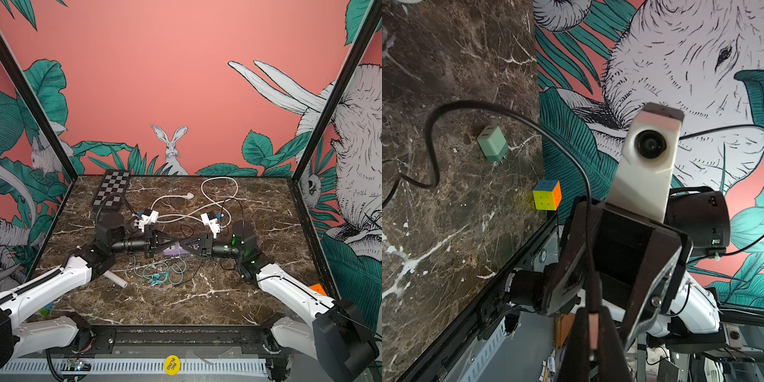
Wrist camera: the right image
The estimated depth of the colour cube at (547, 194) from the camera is 59.4 cm.
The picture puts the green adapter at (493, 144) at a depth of 39.8 cm.
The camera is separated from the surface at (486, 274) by 43.3 cm.
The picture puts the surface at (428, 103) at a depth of 30.8 cm.
